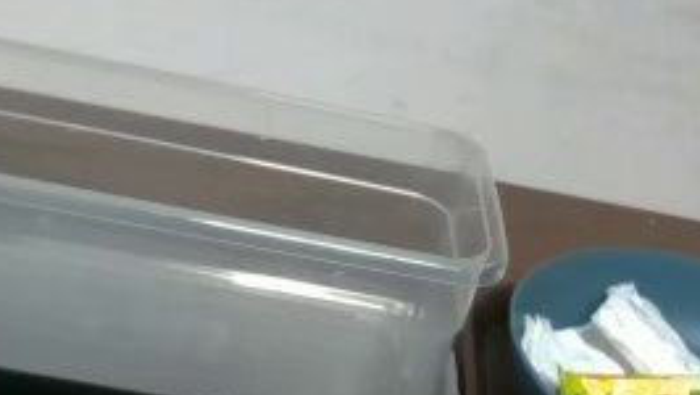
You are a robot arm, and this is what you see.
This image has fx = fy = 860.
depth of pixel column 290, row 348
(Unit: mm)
318
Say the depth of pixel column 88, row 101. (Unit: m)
0.405
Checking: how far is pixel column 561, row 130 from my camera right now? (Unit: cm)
60.3
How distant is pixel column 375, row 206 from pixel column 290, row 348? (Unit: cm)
11.3
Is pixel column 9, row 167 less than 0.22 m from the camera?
no
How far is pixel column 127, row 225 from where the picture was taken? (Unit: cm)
28.8
